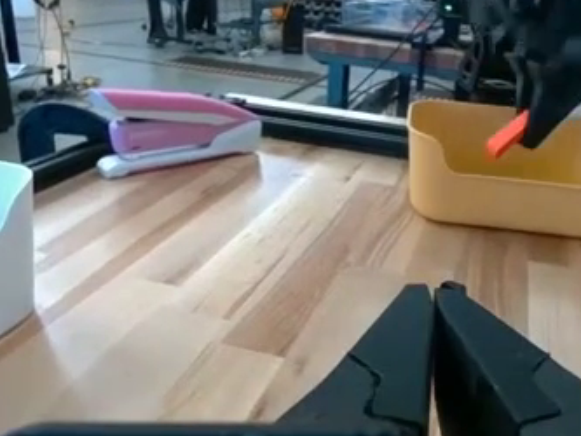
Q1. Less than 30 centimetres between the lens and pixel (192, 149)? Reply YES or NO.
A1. NO

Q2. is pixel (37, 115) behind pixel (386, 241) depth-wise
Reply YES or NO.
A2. YES

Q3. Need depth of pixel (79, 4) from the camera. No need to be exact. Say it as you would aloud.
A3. four hundred ninety-six centimetres

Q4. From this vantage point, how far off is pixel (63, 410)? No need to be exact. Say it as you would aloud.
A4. twenty-eight centimetres

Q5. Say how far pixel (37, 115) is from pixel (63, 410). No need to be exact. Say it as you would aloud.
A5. forty-one centimetres

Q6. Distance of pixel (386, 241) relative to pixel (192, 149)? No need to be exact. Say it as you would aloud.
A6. twenty-four centimetres

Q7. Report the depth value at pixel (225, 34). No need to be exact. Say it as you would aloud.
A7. four hundred ninety-four centimetres

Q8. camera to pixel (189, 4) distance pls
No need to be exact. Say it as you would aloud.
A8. four hundred eighty-seven centimetres

